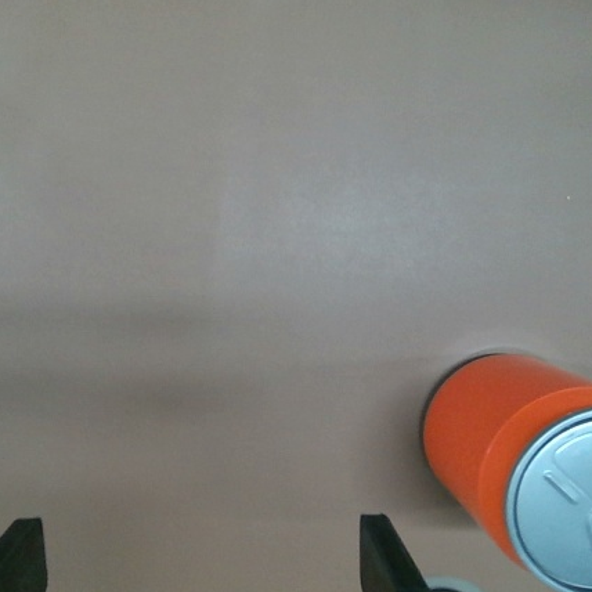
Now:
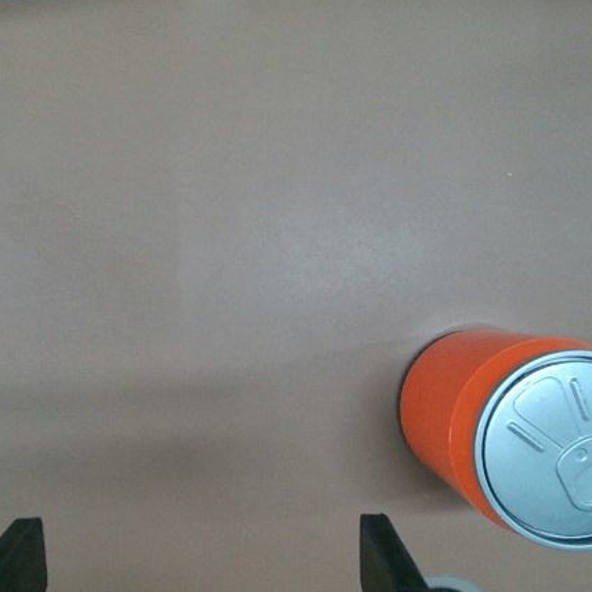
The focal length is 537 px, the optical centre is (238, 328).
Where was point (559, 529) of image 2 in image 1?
[580, 579]
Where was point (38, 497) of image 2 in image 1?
[52, 475]
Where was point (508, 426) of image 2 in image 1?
[544, 476]
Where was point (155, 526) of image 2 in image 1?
[166, 514]
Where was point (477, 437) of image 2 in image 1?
[512, 483]
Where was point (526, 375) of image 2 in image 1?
[571, 426]
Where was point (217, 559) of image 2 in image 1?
[225, 551]
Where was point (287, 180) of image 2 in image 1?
[336, 180]
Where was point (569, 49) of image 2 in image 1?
out of view
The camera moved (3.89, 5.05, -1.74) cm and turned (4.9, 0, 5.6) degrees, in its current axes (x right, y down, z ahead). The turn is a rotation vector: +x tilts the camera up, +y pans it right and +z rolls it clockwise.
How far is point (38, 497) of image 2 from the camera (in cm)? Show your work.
Same point in image 1: (52, 475)
Lens distortion: small
Without the rotation = (52, 475) rotated by (-4.9, 0, -5.6) degrees = (65, 544)
Parallax in y = 544 − 497 = 47 px
Pixels from centre = 544 − 328 = 216 px
Depth = (focal length × move down − pixels from centre × move ahead) / parallax = (537 × 5.05 − 216 × (-1.74)) / 47 = (2711.85 − (-375.84)) / 47 = 3087.69 / 47 = 65.7 cm
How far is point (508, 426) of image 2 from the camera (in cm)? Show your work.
Same point in image 1: (544, 476)
Lens distortion: small
Without the rotation = (544, 476) rotated by (-4.9, 0, -5.6) degrees = (567, 495)
Parallax in y = 495 − 426 = 69 px
Pixels from centre = 495 − 328 = 167 px
Depth = (focal length × move down − pixels from centre × move ahead) / parallax = (537 × 5.05 − 167 × (-1.74)) / 69 = (2711.85 − (-290.58)) / 69 = 3002.43 / 69 = 43.5 cm
